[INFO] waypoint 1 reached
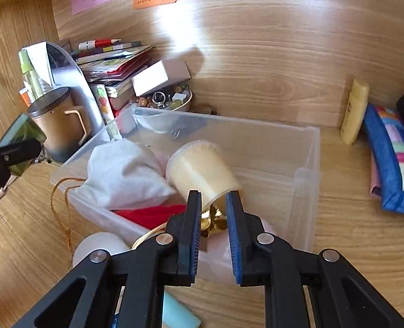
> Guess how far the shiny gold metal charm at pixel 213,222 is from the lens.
Maybe 154mm.
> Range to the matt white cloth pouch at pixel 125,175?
198mm or so.
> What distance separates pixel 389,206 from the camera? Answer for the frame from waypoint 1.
Estimated at 157mm.
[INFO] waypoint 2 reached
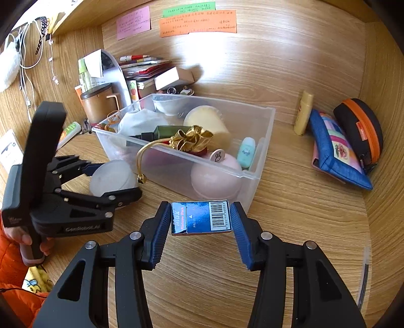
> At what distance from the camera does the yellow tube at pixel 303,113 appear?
I'd estimate 263mm.
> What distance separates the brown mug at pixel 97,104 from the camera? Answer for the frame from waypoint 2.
About 297mm from the camera.
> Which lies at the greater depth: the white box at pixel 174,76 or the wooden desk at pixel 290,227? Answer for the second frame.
The white box sits farther back.
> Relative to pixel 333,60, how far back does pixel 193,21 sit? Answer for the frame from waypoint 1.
Roughly 39mm farther from the camera.
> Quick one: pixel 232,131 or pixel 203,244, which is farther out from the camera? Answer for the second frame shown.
Pixel 232,131.
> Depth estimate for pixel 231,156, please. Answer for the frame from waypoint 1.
Close to 278mm.
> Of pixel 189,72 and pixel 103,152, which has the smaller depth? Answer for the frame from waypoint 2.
Pixel 103,152 is nearer the lens.
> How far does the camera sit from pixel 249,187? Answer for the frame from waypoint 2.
123mm, roughly.
